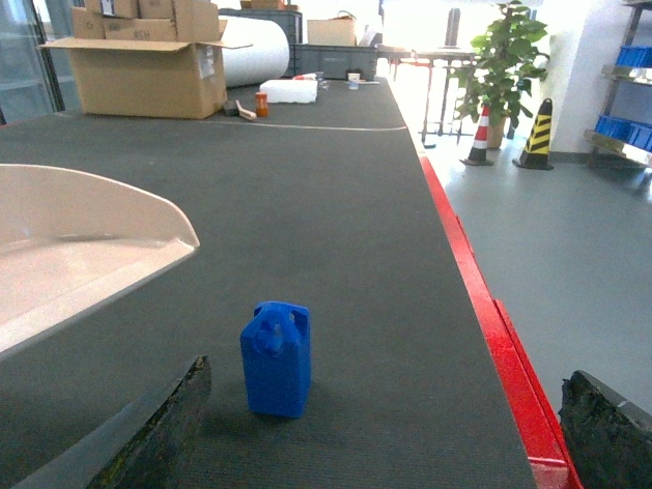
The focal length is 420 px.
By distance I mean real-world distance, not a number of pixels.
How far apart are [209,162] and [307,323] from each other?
783mm

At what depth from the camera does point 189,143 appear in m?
1.161

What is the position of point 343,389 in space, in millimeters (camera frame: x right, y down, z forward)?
(16, 129, 365)

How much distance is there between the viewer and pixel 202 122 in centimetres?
143.1

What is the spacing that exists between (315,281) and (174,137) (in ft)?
2.944

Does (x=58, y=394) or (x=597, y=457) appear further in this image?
(x=58, y=394)

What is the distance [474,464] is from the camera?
11.77 inches

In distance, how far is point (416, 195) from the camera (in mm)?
846

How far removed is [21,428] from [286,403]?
0.693 feet

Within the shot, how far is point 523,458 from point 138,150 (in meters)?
1.095

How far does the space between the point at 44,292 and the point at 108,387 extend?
5.04 inches

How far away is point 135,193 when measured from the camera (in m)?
0.320

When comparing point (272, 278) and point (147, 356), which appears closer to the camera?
point (147, 356)

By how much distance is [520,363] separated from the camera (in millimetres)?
404

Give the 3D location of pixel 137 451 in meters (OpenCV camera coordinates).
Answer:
(-0.032, 0.035, 0.069)

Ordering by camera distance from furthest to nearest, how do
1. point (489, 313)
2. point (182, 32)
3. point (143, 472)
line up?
point (182, 32)
point (489, 313)
point (143, 472)

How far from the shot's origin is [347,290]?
1.699 ft

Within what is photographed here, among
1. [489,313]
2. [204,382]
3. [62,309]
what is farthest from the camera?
[489,313]

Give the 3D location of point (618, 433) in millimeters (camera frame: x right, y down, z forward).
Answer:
(56, 36, 76)

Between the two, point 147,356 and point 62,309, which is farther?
point 147,356

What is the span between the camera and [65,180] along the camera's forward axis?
0.327 metres

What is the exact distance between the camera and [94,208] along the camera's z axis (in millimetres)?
330

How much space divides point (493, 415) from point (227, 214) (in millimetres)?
547
